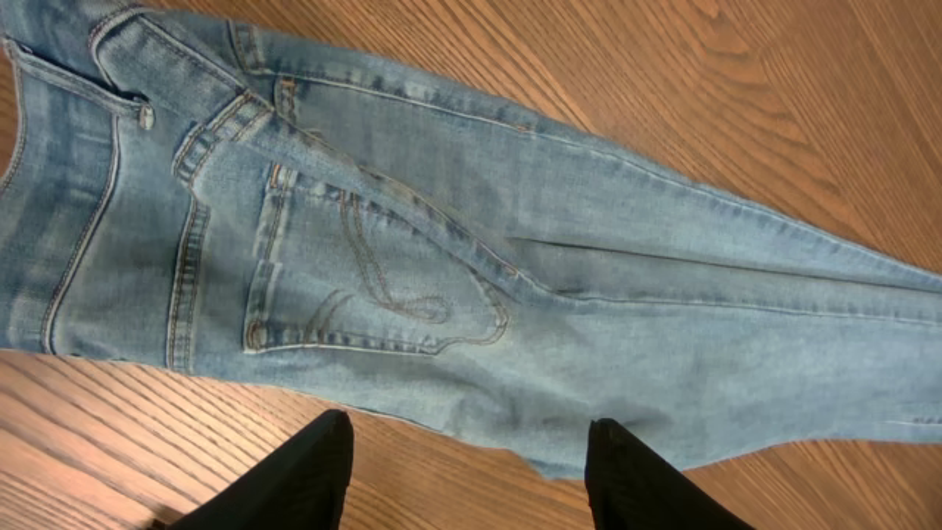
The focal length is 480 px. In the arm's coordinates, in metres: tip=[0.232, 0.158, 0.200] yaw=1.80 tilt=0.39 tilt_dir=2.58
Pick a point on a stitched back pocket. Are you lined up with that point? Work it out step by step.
Stitched back pocket: pixel (358, 287)
Spot straight below the gripper: (376, 265)
Error right in the picture ≈ -0.010 m
Error up in the picture ≈ -0.013 m
Picture right, in the arm's axes = (cos(yaw), sin(yaw)) = (cos(1.80), sin(1.80)) = (-0.227, 0.974)
Picture up, in the arm's axes = (-sin(yaw), cos(yaw)) = (-0.974, -0.227)
Move = error right × picture right + error up × picture up = -0.010 × (-0.227, 0.974) + (-0.013) × (-0.974, -0.227) = (0.015, -0.007) m
Target = tip + move = (0.232, 0.158) + (0.015, -0.007) = (0.247, 0.151) m
Distance to move = √(0.015² + (-0.007)²) = 0.017 m
Lined up (within 0.02 m)? 0.017 < 0.02, so yes
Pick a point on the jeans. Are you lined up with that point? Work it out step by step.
Jeans: pixel (302, 221)
Spot straight below the gripper: (376, 265)
Error right in the picture ≈ -0.039 m
Error up in the picture ≈ 0.026 m
Picture right, in the arm's axes = (cos(yaw), sin(yaw)) = (cos(1.80), sin(1.80)) = (-0.227, 0.974)
Picture up, in the arm's axes = (-sin(yaw), cos(yaw)) = (-0.974, -0.227)
Move = error right × picture right + error up × picture up = -0.039 × (-0.227, 0.974) + 0.026 × (-0.974, -0.227) = (-0.016, -0.044) m
Target = tip + move = (0.232, 0.158) + (-0.016, -0.044) = (0.216, 0.114) m
Distance to move = √((-0.016)² + (-0.044)²) = 0.047 m
Lined up (within 0.02 m)? 0.047 ≥ 0.02, so no
